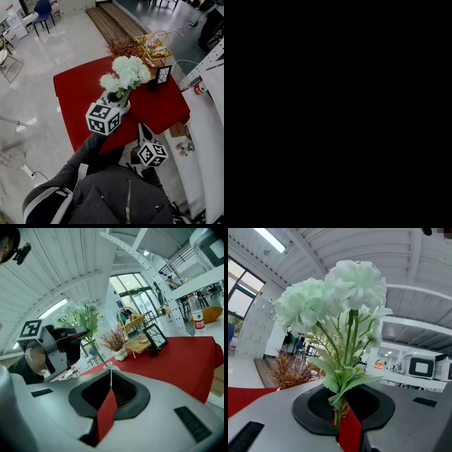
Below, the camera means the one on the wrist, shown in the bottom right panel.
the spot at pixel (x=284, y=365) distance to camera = 241 mm
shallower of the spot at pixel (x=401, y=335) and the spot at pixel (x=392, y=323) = The spot at pixel (x=392, y=323)
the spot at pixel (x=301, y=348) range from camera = 3104 mm
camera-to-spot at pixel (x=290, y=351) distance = 2828 mm
